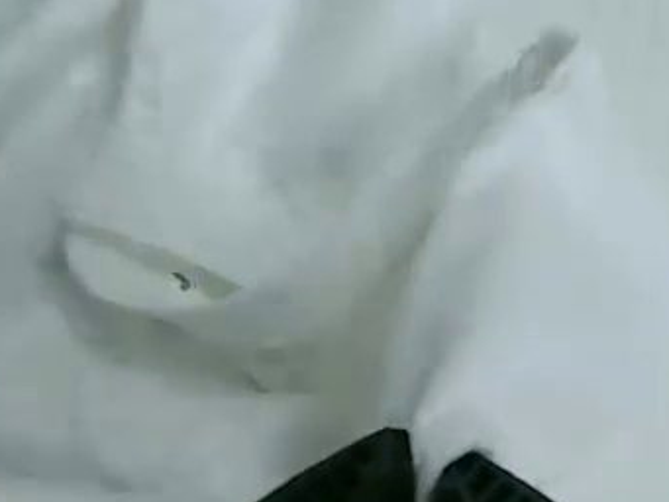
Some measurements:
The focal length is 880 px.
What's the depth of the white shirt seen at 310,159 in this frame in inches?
6.8
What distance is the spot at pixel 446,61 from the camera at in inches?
7.0
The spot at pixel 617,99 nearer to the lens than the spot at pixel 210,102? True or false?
False
